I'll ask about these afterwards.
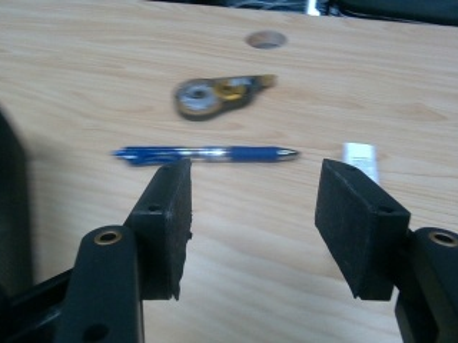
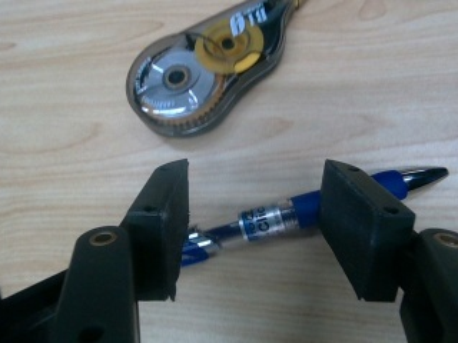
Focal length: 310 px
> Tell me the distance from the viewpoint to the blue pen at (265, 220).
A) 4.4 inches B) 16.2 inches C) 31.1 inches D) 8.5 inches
A)
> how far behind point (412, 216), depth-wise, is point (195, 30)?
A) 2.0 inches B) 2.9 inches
B)
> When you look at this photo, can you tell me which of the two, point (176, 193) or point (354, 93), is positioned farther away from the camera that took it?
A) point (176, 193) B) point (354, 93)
B)
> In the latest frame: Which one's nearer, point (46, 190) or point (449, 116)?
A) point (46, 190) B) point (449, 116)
B)
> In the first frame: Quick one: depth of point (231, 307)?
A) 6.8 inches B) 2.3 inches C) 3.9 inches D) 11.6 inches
A)
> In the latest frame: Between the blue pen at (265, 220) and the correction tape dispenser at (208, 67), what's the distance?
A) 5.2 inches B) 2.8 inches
B)
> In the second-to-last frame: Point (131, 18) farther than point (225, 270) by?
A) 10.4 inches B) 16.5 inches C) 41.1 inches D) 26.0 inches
A)
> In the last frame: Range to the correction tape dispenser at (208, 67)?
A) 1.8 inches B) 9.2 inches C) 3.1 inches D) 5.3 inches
D)
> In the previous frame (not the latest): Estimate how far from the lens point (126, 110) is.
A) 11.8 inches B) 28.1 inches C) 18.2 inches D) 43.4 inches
A)
